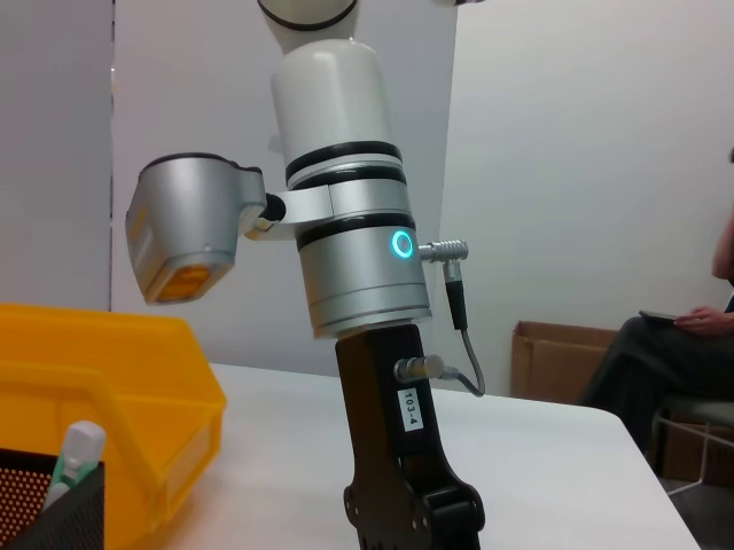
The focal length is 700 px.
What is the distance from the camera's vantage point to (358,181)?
38.0cm

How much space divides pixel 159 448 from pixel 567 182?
90.33 inches

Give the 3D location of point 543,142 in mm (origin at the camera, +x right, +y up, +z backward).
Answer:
(663, 492, -2540)

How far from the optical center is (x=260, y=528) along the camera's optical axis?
1.491ft

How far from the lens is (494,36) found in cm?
246.6

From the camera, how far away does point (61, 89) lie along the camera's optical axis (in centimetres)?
72.2

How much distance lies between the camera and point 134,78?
82.6 centimetres

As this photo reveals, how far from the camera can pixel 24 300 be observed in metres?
0.693

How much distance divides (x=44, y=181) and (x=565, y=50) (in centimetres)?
216.3

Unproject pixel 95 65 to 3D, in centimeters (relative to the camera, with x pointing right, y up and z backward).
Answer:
(-29.3, 23.7, -78.4)

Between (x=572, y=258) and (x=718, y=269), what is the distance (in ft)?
1.707

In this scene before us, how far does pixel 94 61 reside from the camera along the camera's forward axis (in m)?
0.780

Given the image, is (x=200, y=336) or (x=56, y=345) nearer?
(x=56, y=345)

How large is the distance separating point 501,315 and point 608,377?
59.6 centimetres

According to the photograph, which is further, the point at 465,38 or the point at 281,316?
the point at 465,38

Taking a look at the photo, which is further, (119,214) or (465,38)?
(465,38)

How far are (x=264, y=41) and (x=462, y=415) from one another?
484mm

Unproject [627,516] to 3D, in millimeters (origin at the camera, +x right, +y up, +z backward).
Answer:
(200, -178, -526)

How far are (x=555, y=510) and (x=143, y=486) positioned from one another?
30.4cm

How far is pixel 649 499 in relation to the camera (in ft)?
1.828

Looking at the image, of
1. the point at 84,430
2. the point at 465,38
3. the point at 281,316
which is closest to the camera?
the point at 84,430

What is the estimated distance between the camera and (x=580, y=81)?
2.496m

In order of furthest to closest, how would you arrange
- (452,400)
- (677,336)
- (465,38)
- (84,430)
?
1. (465,38)
2. (677,336)
3. (452,400)
4. (84,430)
